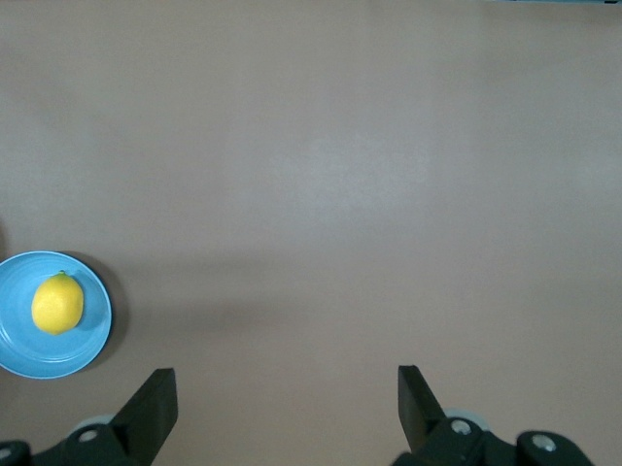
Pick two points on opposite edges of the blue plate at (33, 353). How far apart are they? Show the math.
Real size ~ 19.4 cm
Endpoints: (55, 252), (55, 377)
Size in pixels = 377 - 252 = 125 px
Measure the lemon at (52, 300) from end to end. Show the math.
Real size ~ 7.5 cm
Endpoints: (38, 286), (76, 324)
Size in pixels = sqrt((76 - 38)**2 + (324 - 286)**2) = 54 px
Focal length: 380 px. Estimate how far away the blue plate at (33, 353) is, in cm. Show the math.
Depth = focal length * real size / size in pixels = 380 * 19.4 / 125 = 59.0 cm
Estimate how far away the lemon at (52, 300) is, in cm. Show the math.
Depth = focal length * real size / size in pixels = 380 * 7.5 / 54 = 52.8 cm
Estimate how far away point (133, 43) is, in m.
0.579
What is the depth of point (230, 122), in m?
0.596
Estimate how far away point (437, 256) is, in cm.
63.1
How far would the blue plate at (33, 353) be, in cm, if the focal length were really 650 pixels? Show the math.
Depth = focal length * real size / size in pixels = 650 * 19.4 / 125 = 100.9 cm
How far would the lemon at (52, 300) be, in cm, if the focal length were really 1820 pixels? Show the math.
Depth = focal length * real size / size in pixels = 1820 * 7.5 / 54 = 252.8 cm
